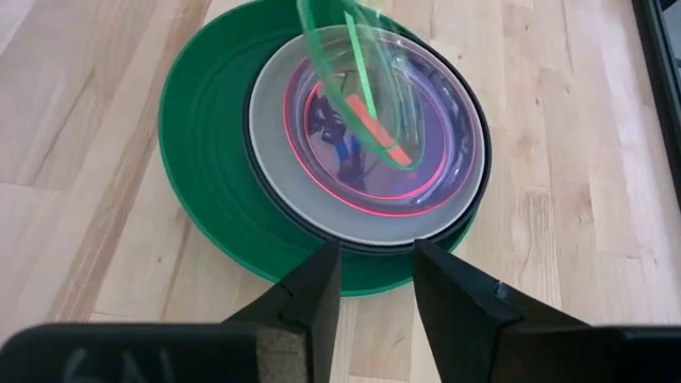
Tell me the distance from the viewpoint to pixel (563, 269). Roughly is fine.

~32 cm.

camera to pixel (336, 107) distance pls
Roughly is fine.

~27 cm.

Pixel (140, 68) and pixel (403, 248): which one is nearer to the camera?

Pixel (403, 248).

